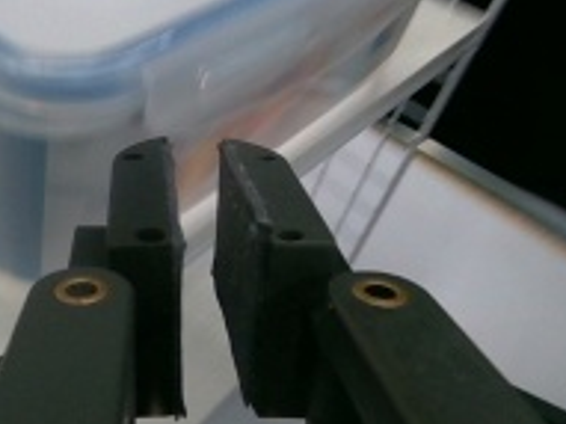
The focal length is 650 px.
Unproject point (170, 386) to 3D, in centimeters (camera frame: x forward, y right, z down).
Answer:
(8.6, -1.5, 2.4)

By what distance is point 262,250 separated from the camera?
0.273 feet

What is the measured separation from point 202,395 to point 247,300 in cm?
27.8

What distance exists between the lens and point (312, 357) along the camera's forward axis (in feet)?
0.28

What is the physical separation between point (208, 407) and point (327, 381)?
282 mm

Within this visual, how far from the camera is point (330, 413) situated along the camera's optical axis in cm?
8.0

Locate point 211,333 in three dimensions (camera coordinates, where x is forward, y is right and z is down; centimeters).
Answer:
(37.8, -4.3, 7.1)

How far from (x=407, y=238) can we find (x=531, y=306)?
96 mm

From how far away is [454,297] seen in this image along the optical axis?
0.48 m

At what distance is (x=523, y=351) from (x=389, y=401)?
438mm

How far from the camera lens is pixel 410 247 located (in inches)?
19.99

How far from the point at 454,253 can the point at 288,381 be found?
17.69 inches

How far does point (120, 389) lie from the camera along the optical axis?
6.0cm

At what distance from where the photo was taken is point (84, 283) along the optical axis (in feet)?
0.24

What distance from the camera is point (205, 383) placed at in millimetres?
355

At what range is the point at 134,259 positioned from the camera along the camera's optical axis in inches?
3.23

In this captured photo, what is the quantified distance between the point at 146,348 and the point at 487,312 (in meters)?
0.43

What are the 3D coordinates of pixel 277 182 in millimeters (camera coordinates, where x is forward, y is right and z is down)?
(100, -1, -5)
